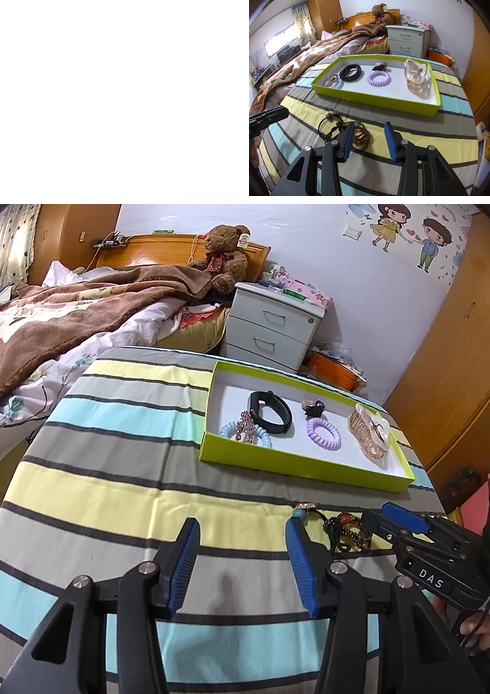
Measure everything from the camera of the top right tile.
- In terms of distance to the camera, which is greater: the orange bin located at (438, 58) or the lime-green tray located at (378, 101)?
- the orange bin
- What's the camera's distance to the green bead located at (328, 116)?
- 15.8 centimeters
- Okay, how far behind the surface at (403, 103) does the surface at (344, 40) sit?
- 63.8 centimeters
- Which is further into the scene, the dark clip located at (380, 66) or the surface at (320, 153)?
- the dark clip located at (380, 66)
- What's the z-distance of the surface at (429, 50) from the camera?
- 81.4 centimeters
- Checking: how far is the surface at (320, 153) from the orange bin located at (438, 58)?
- 121.1 centimeters
